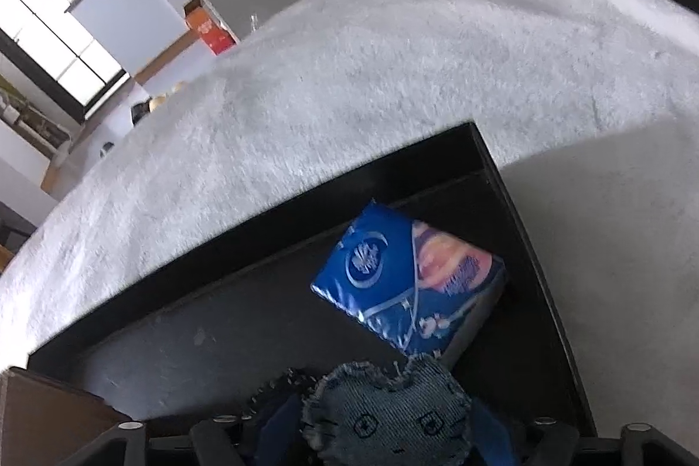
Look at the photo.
how far is the blue tissue pack at (406,282) from the denim doll at (388,428) in real life Answer: I'd say 2.1in.
gripper aperture needed for the blue tissue pack? Answer: 1.8in, roughly.
how far away is the black tray from the camera in this shot Answer: The camera is 9.3in from the black tray.
